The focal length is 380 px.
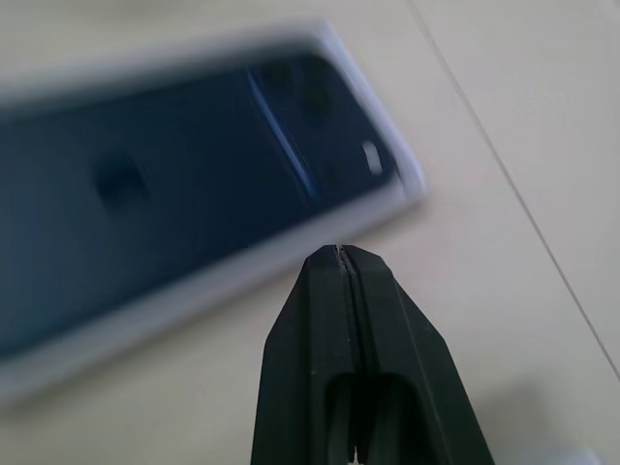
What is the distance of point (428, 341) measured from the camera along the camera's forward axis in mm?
64

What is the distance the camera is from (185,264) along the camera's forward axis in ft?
0.461

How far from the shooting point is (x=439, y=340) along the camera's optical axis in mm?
65

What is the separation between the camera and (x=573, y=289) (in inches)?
8.10

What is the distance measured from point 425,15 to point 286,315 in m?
0.257

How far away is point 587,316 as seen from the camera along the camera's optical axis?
0.662 ft

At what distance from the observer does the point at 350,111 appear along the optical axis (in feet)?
0.632

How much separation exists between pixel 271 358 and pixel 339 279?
21 millimetres

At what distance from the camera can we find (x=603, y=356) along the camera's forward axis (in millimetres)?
195

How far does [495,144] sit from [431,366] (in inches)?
8.10

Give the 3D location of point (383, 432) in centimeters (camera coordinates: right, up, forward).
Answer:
(1.2, -3.2, 6.1)

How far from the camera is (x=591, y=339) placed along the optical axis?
197 mm

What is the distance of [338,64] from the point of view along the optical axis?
0.204 m

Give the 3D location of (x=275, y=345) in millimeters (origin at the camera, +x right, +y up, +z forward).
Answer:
(-5, -19, 65)

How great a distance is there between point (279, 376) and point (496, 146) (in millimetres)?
218

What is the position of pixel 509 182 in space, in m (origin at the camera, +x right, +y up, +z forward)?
(0.118, 0.028, 0.222)
